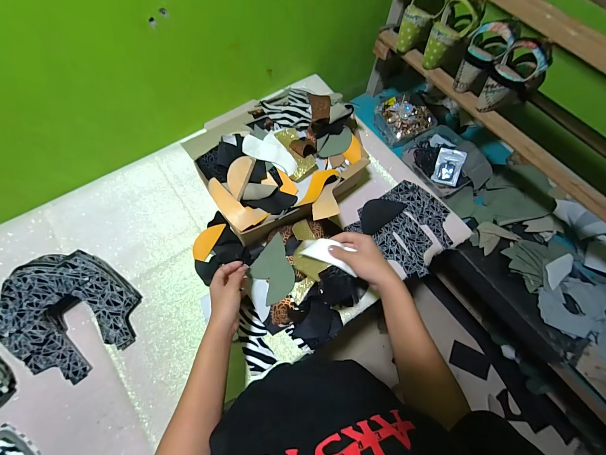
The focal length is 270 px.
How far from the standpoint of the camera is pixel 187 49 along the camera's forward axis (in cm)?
54.1

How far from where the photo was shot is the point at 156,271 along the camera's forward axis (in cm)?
57.3

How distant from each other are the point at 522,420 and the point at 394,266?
113.2 centimetres

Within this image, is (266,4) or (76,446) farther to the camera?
(266,4)

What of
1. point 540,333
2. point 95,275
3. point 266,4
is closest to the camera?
point 95,275

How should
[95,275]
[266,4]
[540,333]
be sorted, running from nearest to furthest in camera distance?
[95,275]
[266,4]
[540,333]

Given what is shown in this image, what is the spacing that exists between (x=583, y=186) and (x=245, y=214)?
0.68 metres

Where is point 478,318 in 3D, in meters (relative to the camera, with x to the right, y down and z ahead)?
(0.706, 0.367, 1.092)

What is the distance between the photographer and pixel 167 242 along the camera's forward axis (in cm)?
60.0

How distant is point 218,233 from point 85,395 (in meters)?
0.37

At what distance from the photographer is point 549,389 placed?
3.031 feet

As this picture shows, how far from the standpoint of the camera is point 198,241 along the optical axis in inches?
23.67

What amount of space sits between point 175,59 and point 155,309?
501 millimetres

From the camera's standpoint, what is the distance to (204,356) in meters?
0.39

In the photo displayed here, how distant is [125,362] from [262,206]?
386 mm

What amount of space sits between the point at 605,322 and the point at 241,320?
889mm

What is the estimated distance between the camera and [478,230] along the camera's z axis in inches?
29.42

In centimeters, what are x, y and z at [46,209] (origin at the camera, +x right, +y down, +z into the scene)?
(-57.8, -4.0, 61.0)

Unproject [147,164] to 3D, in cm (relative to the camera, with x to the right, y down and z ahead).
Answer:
(-38.3, -15.6, 66.8)

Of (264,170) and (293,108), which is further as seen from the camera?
(293,108)

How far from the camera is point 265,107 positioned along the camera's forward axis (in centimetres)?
59.7

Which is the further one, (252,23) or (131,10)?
(252,23)

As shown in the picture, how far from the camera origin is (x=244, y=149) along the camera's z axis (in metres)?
0.54
